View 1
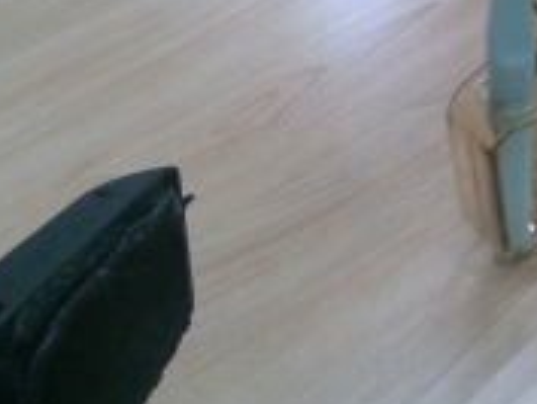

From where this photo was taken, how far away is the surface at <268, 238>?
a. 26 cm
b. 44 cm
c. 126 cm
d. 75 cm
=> a
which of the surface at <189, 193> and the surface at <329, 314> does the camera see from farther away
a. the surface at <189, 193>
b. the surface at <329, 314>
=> a
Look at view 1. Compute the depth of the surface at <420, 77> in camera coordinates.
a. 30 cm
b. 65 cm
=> a
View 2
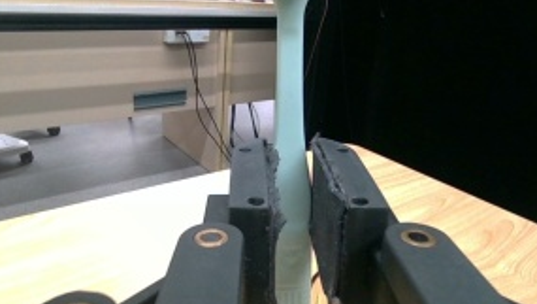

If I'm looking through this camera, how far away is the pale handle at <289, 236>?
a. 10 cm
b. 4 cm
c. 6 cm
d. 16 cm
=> a
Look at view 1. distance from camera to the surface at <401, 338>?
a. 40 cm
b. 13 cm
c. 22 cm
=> c
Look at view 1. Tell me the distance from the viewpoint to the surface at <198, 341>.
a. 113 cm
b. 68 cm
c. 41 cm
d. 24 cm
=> d
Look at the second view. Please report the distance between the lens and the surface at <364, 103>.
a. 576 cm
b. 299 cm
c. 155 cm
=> c
